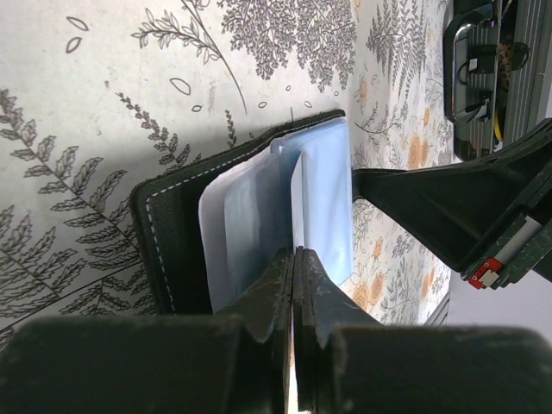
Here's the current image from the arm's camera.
Quick one: depth of the point at (130, 113) (centimeters)?
=> Approximately 10.9 centimeters.
Tell me if the point at (420, 210) is nearer to the camera than 30 centimeters.
=> Yes
How far apart are the point at (339, 122) and the point at (43, 168) in real space, point to point (centimeters)?
=> Roughly 14.8 centimeters.
depth of the point at (205, 58)
Answer in centimeters.
=> The depth is 12.9 centimeters.
